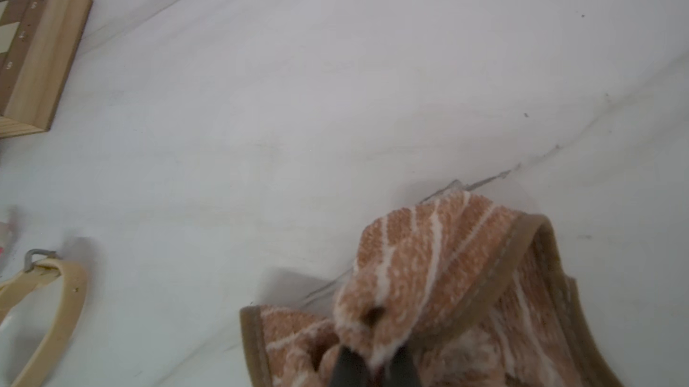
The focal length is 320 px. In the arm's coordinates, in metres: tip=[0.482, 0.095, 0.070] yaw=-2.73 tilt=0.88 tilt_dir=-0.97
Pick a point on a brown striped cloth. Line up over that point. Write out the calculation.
Brown striped cloth: at (443, 271)
Going straight down, the gripper lands at: (373, 332)
Error right in the picture ≈ 0.021 m
Error up in the picture ≈ 0.016 m
Picture right, in the arm's axes = (cos(yaw), sin(yaw)) = (cos(-2.73), sin(-2.73)) = (-0.916, -0.400)
Picture up, in the arm's axes = (-sin(yaw), cos(yaw)) = (0.400, -0.916)
Move = error right × picture right + error up × picture up = 0.021 × (-0.916, -0.400) + 0.016 × (0.400, -0.916) = (-0.013, -0.023) m
Target = tip + move = (0.482, 0.095) + (-0.013, -0.023) = (0.469, 0.072) m
Length of the move = √((-0.013)² + (-0.023)²) = 0.026 m
Lined up before moving (within 0.02 m)? 0.026 ≥ 0.02, so no
